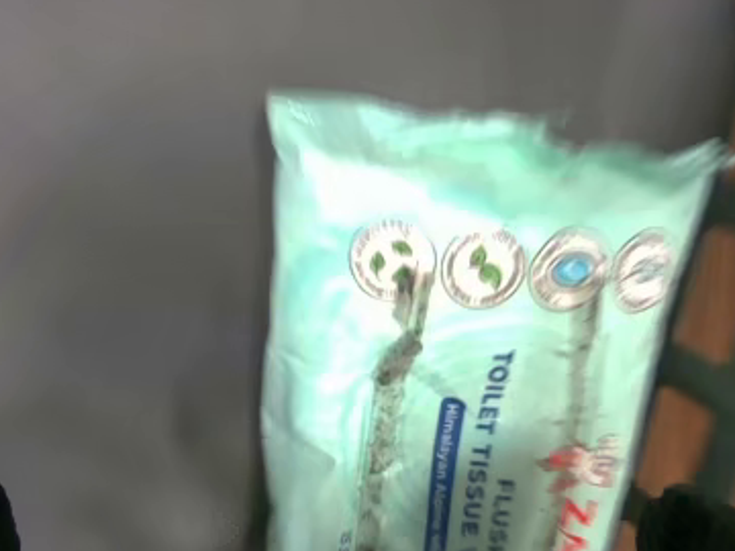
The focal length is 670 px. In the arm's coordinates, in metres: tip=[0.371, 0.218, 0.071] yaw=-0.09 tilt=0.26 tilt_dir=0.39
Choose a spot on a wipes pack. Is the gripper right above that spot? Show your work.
Wipes pack: pixel (470, 366)
Spot straight below the gripper: (296, 418)
Error right in the image ~ 0.032 m
Error up in the image ~ 0.009 m
Image right, in the arm's axes = (cos(yaw), sin(yaw)) = (cos(-0.09), sin(-0.09)) = (0.996, -0.090)
Image up, in the arm's axes = (-sin(yaw), cos(yaw)) = (0.090, 0.996)
Move = error right * image right + error up * image up = 0.032 * (0.996, -0.090) + 0.009 * (0.090, 0.996) = (0.033, 0.006) m
New position = tip + move = (0.371, 0.218) + (0.033, 0.006) = (0.404, 0.224) m
Distance to move = sqrt(0.033**2 + 0.006**2) = 0.034 m
Lined up (within 0.02 m)? 0.034 >= 0.02, so no
